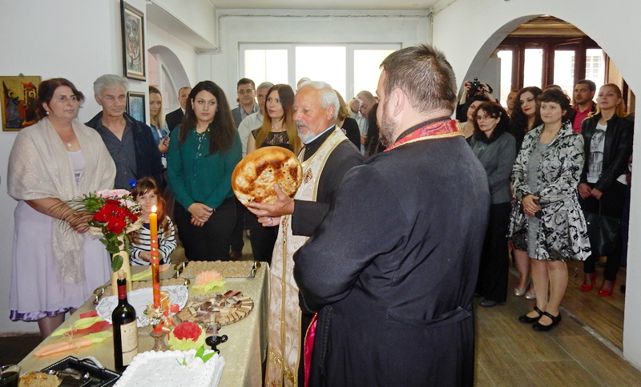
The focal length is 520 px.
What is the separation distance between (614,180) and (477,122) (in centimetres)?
127

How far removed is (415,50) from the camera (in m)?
1.38

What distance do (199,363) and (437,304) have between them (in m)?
0.66

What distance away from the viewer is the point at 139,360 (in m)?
1.40

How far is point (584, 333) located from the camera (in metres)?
3.71

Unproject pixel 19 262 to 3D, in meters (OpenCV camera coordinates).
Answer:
(-1.72, 0.39, 2.95)

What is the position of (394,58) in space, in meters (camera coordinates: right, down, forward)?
(0.20, -0.36, 1.39)

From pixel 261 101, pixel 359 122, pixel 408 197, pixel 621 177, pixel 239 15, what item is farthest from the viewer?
pixel 239 15

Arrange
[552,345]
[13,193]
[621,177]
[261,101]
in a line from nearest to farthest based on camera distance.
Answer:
[13,193] → [552,345] → [621,177] → [261,101]

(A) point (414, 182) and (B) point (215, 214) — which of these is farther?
(B) point (215, 214)

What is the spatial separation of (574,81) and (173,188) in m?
9.22

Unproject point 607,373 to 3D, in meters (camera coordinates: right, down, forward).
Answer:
(1.73, 1.08, 3.10)

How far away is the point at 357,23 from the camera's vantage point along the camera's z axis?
30.2 feet

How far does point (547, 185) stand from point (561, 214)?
225 millimetres

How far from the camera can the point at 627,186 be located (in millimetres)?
4371

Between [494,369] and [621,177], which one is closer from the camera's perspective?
[494,369]

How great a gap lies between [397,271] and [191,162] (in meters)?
2.33

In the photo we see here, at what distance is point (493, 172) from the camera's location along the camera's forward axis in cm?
402

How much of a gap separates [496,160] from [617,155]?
3.78 feet

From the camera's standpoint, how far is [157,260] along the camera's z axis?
5.02ft

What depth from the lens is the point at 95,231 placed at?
181 centimetres

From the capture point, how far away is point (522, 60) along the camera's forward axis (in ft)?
33.3
